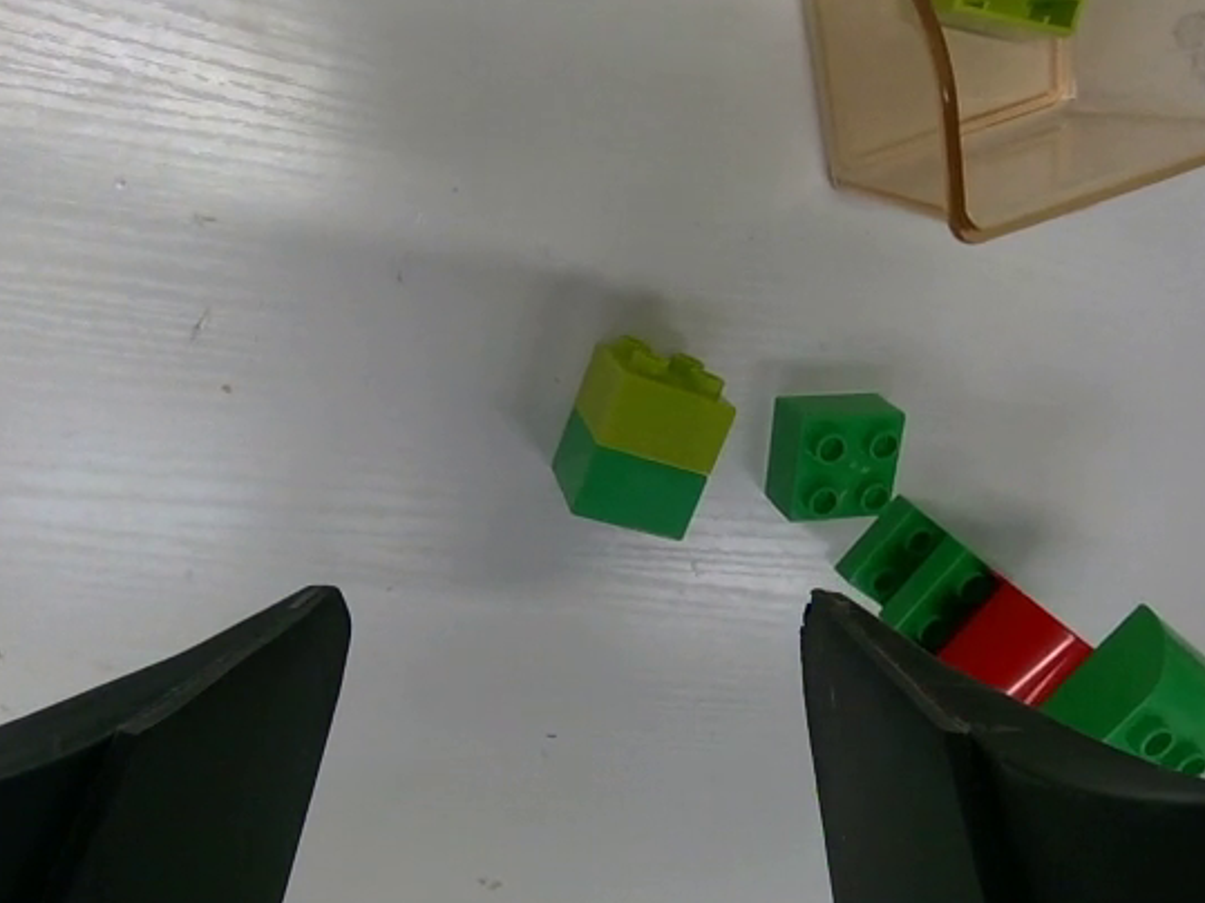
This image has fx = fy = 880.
What width must the gripper clear to close on the green lego at 832,459?
0.035 metres

